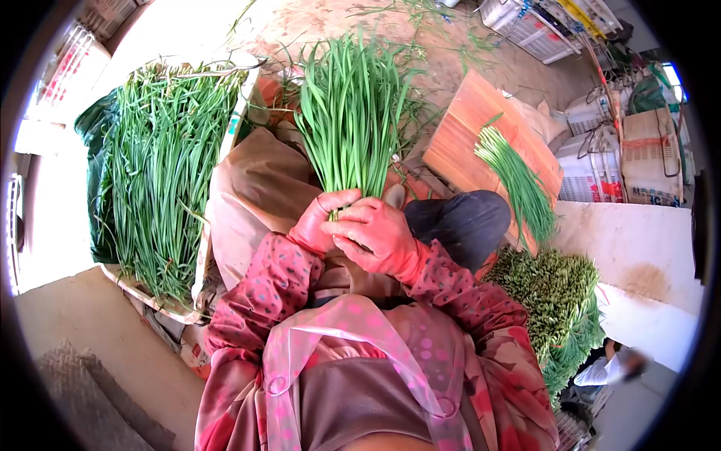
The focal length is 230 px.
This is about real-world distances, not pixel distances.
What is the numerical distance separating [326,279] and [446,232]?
26.6cm

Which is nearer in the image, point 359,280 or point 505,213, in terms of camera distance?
point 359,280

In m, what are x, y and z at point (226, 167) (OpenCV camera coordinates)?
(-0.239, -0.107, 0.358)

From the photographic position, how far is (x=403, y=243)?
0.960ft

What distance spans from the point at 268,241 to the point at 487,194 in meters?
0.46

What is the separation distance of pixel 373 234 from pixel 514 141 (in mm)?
638

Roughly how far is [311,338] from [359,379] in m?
0.06

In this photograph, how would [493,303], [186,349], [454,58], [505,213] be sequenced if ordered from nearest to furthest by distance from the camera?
[493,303]
[505,213]
[186,349]
[454,58]

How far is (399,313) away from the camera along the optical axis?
10.77 inches

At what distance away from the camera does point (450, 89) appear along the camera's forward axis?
83.0 centimetres

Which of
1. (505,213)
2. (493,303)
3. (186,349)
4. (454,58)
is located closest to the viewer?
(493,303)

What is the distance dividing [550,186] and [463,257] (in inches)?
21.41

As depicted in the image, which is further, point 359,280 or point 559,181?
point 559,181

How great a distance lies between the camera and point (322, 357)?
0.22 meters

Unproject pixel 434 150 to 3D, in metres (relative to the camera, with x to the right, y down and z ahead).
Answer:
(0.191, -0.194, 0.537)

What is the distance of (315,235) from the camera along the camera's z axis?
322 millimetres

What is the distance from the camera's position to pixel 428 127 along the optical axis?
807mm

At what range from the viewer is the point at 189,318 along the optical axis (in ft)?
1.39

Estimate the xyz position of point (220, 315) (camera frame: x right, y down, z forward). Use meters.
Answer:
(-0.215, 0.138, 0.294)

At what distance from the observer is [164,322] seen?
55.2 cm

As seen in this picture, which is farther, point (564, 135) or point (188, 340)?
point (564, 135)

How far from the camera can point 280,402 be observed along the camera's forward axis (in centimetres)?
16.1

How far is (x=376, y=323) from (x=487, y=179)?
55.6 cm
